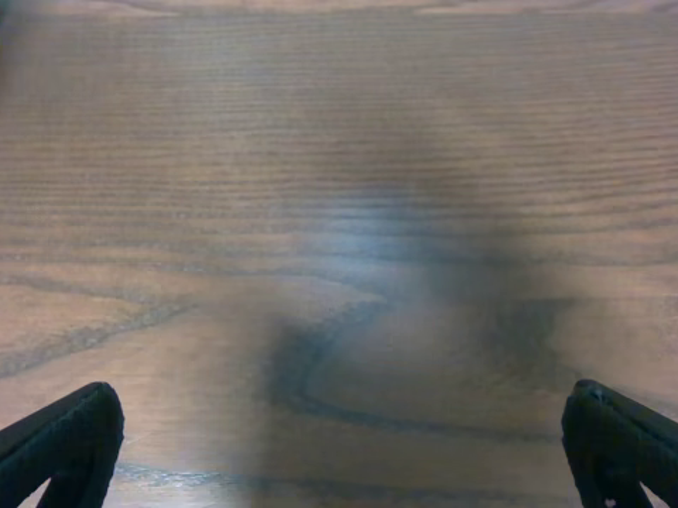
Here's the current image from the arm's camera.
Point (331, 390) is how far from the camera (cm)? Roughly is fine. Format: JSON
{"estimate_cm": 17}
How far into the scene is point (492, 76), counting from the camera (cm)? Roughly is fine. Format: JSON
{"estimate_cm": 24}
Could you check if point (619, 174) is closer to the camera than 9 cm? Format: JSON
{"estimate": false}
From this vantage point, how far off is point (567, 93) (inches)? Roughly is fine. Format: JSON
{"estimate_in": 9}
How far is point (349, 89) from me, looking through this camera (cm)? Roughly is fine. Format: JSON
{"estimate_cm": 24}
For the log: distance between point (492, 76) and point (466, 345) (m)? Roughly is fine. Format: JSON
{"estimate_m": 0.15}
